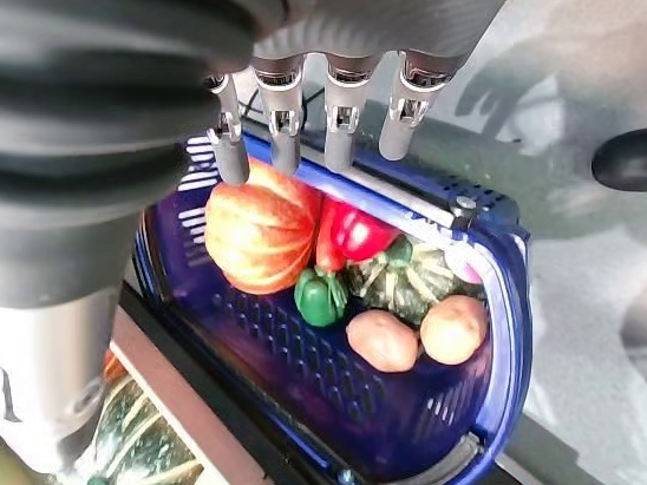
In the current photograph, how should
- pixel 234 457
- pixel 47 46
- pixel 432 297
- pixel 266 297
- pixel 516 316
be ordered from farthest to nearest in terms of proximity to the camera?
pixel 266 297
pixel 432 297
pixel 234 457
pixel 516 316
pixel 47 46

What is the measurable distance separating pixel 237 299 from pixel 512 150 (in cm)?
44.8

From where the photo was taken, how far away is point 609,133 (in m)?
0.48

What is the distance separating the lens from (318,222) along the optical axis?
50.3 centimetres

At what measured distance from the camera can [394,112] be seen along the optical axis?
147mm

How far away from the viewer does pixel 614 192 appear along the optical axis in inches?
19.62

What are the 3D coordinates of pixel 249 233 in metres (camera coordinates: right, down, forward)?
(-0.087, -0.011, 0.437)

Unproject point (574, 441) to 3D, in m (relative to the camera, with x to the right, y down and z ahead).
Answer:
(0.406, 0.324, 0.614)

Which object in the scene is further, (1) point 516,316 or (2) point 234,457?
(2) point 234,457

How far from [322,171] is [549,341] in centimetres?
51.1

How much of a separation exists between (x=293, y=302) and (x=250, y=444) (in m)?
0.21

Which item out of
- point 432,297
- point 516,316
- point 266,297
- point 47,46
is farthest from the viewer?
point 266,297

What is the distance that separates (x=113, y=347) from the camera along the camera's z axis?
0.43 meters

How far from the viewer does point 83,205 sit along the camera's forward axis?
1.73 inches

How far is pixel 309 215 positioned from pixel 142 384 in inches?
10.96

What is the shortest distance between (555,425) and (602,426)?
0.209 feet

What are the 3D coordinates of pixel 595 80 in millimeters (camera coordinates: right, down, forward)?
(329, -196, 476)

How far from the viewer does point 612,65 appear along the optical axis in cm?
46.5

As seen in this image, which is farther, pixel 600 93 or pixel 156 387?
pixel 600 93

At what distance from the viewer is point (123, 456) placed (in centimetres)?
39.1

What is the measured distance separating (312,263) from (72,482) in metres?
0.39

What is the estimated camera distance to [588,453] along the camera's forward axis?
60.7cm

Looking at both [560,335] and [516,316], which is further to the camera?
[560,335]
